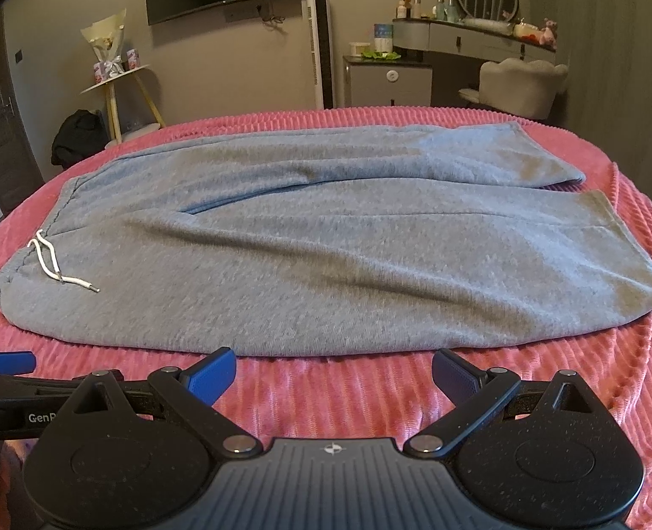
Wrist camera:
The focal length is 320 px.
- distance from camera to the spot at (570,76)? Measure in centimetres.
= 111.8
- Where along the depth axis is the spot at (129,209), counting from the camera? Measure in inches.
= 15.3
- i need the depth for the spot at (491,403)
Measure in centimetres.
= 6.7
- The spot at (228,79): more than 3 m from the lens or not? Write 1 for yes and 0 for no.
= 0
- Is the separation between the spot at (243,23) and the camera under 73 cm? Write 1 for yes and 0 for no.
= 0
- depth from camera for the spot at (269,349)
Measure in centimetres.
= 23.6
